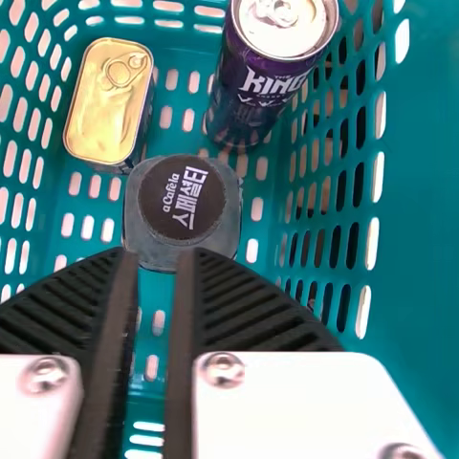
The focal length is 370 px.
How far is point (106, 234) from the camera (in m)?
0.33
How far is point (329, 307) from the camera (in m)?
0.21
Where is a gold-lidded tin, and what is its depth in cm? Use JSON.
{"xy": [108, 99], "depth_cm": 28.5}
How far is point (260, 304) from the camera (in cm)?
9.6
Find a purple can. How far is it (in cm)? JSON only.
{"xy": [260, 81], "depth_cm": 20.2}
